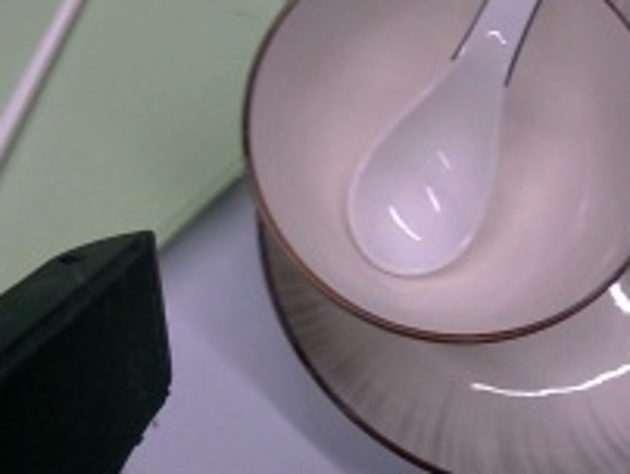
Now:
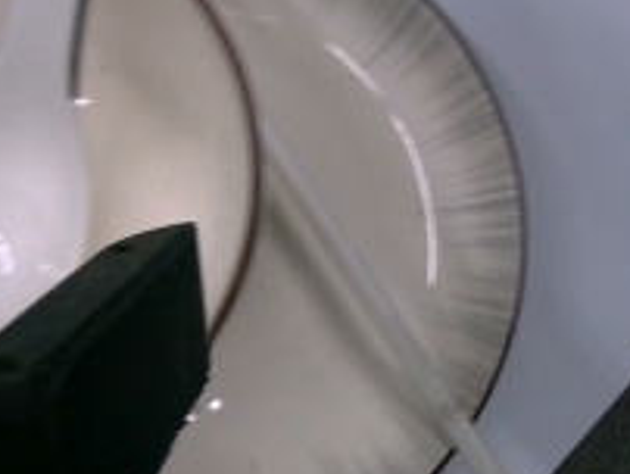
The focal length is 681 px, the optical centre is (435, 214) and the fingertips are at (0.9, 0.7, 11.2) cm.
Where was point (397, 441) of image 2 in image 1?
out of view
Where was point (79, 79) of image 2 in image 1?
[513, 73]
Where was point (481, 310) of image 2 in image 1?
out of view
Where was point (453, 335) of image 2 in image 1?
out of view
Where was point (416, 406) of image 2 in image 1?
out of view
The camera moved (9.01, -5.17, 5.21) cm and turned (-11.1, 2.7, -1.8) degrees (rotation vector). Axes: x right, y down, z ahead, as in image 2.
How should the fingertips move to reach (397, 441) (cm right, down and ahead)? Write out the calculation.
Same point in image 1: out of view, so can't triangulate
Depth by eye ≈ 18.6 cm
Right of the camera = (x - centre x) × depth / focal length = (397 - 435) × 18.6 / 681 = -1.0 cm
Down from the camera = (y - centre y) × depth / focal length = (441 - 214) × 18.6 / 681 = 6.2 cm
Offset = (right, down, depth) - fingertips = (-1.0, 6.2, 18.6) - (0.9, 0.7, 11.2) = (-1.9, 5.5, 7.4) cm
Between the fingers? no
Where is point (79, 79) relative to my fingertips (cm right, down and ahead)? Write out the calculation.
Same point in image 1: (513, 73)
Lens distortion: small
Without the rotation = (513, 73) rotated by (11.1, -2.7, 1.8) degrees = (491, -69)
Disparity in x = 491 - 79 = 412 px
Pixels from centre = 491 - 435 = 56 px
Depth = (focal length × move right - pixels from centre × move ahead) / disparity = (681 × 9.01 - 56 × 5.21) / 412 = (6135.81 - 291.76) / 412 = 5844.05 / 412 = 14.2 cm
Right of the camera = (x - centre x) × depth / focal length = (79 - 435) × 14.2 / 681 = -7.4 cm
Down from the camera = (y - centre y) × depth / focal length = (79 - 214) × 14.2 / 681 = -2.8 cm
Offset = (right, down, depth) - fingertips = (-7.4, -2.8, 14.2) - (0.9, 0.7, 11.2) = (-8.3, -3.5, 3.0) cm
Between the fingers? no
